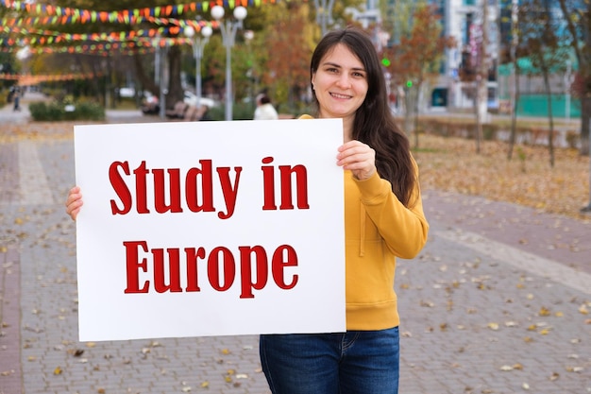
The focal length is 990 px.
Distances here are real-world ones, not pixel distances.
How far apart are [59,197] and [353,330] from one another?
579 inches

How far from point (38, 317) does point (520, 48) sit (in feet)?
66.2

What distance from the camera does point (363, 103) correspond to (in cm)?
302

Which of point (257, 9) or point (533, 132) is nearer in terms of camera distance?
point (533, 132)

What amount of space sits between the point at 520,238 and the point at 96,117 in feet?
121

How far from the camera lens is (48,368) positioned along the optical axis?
654cm

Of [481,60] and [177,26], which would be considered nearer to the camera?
[481,60]

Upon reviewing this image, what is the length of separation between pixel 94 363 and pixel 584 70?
20.7 m

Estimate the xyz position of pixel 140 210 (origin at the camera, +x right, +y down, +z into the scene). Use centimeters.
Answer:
(-45, 4, 286)

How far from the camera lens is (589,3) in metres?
24.0

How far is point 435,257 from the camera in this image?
35.7ft

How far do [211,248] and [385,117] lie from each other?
0.66 m

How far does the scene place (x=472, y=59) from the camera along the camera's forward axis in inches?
1527

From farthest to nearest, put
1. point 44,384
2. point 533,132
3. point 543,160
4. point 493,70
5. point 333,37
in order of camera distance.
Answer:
point 493,70 > point 533,132 > point 543,160 > point 44,384 > point 333,37

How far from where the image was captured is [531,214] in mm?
14711

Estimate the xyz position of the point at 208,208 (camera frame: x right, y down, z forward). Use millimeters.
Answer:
(-252, 33, 2861)

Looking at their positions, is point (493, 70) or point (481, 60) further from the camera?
point (493, 70)

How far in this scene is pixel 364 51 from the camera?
294 centimetres

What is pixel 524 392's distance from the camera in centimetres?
595

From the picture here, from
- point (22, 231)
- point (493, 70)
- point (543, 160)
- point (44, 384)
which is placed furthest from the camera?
point (493, 70)

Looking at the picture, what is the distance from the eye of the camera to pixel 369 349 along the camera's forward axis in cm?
291

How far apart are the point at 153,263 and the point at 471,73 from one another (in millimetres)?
34314

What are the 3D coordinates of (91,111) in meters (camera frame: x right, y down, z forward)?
(-9.59, -4.03, 46.53)
